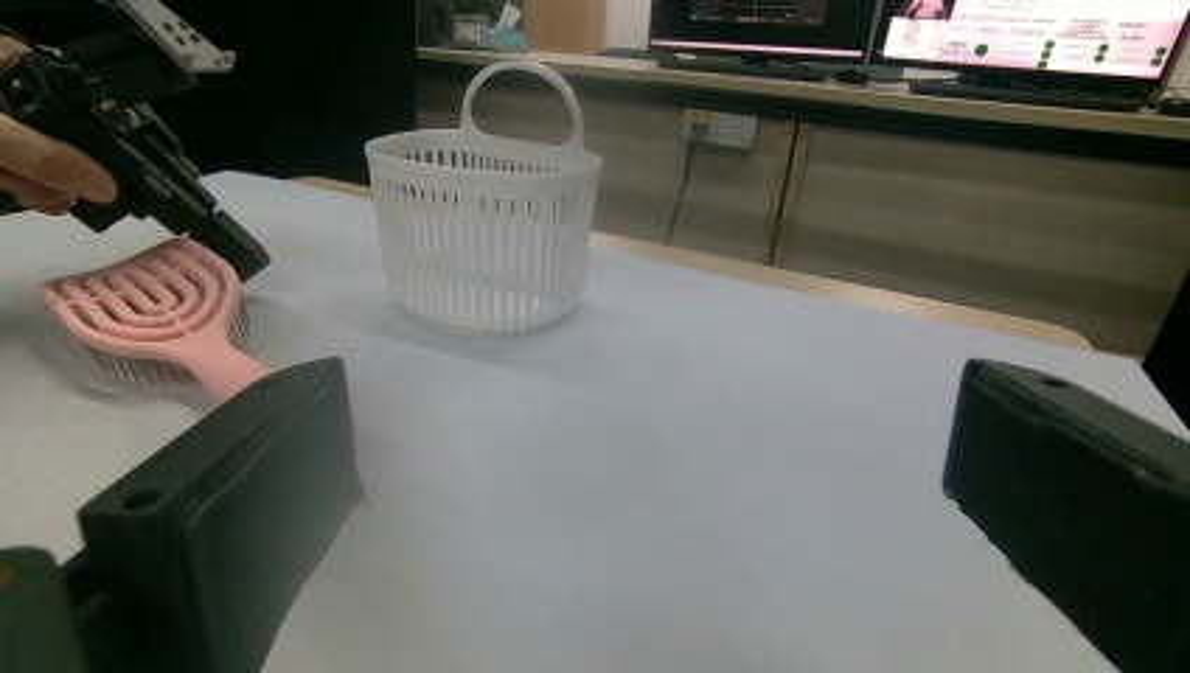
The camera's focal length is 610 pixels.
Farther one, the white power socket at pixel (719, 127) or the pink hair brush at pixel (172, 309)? the white power socket
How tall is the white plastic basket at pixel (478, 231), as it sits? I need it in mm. 93 millimetres
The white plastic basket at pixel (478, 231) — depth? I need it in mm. 319 millimetres
